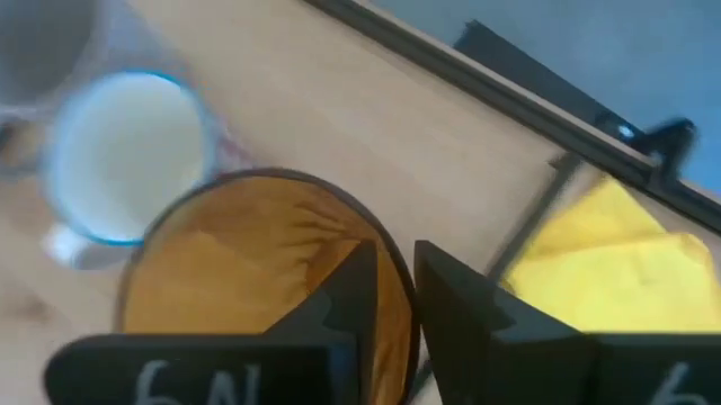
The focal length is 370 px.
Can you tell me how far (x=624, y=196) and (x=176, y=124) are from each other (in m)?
0.393

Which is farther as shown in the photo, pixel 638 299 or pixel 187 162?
pixel 638 299

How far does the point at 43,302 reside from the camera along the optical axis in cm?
42.4

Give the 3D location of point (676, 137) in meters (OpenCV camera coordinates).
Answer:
(0.315, -0.065, 0.355)

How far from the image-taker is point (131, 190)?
6.70 inches

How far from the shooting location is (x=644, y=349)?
0.035 meters

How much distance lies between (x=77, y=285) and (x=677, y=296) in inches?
24.93

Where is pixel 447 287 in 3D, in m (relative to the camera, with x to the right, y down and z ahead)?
(0.019, 0.018, 0.077)

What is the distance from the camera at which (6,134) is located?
18.05 inches

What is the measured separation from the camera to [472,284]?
3.06 inches

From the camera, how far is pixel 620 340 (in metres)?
0.035

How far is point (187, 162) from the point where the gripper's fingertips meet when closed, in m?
0.117

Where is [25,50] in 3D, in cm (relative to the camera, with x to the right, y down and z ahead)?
(-20.8, -9.6, 22.5)

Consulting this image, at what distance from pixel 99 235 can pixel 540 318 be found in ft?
0.590

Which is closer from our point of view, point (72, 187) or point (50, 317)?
point (72, 187)

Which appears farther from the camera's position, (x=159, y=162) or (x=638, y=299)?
(x=638, y=299)

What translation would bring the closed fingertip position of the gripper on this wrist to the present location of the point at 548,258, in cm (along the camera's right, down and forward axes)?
(17.7, 3.6, 24.9)

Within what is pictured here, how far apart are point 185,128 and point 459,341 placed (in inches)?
6.19

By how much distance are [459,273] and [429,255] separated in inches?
0.48

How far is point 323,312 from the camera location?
0.063m

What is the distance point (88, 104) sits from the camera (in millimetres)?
176

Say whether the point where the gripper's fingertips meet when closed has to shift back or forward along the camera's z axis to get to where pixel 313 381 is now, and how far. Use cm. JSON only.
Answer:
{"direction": "back", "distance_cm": 7.5}

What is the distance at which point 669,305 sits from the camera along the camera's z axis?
335 millimetres

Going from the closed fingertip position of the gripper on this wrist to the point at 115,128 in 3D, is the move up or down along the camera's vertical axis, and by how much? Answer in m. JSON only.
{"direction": "up", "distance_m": 0.055}

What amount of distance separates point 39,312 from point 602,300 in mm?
615
